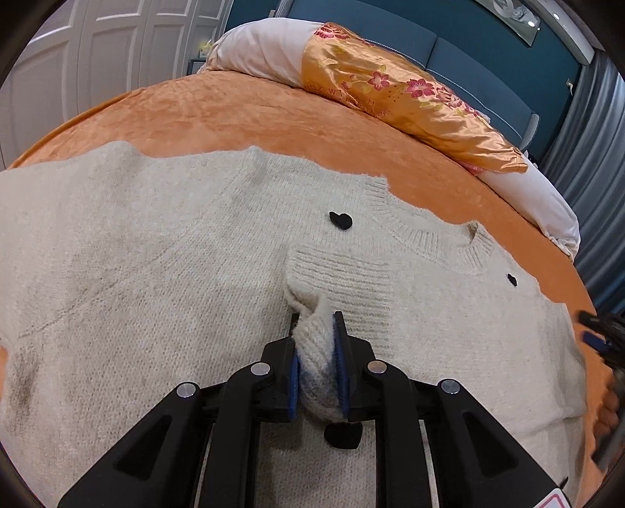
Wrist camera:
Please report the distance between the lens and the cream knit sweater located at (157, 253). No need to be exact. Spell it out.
Ten centimetres.
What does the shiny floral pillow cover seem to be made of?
satin or silky fabric
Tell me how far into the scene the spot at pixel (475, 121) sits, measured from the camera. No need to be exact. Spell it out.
Forty-eight centimetres.
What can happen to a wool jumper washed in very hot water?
it can shrink
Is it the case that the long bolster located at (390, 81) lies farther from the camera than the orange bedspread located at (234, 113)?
Yes.
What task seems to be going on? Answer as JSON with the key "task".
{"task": "folding a sweater on a bed"}
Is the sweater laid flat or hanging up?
laid flat
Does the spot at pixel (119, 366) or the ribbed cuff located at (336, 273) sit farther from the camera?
The ribbed cuff located at (336, 273).
